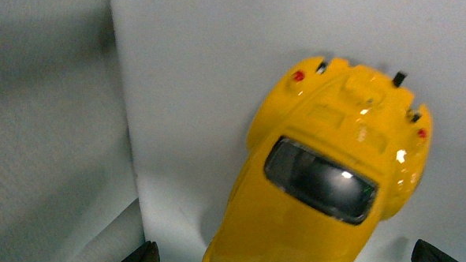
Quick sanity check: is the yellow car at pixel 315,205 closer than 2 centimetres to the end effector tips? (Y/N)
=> N
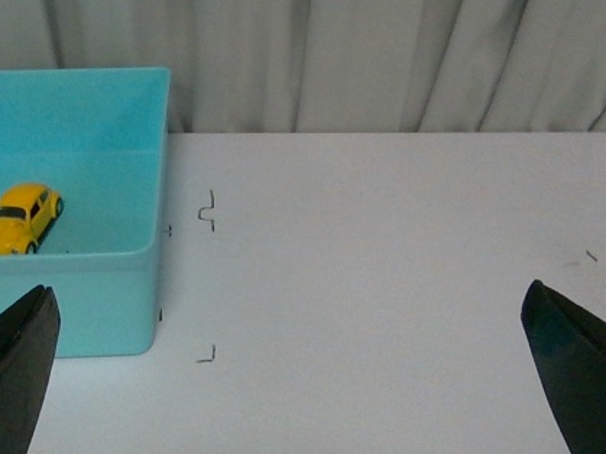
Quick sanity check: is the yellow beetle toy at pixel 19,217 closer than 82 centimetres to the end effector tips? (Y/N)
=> Y
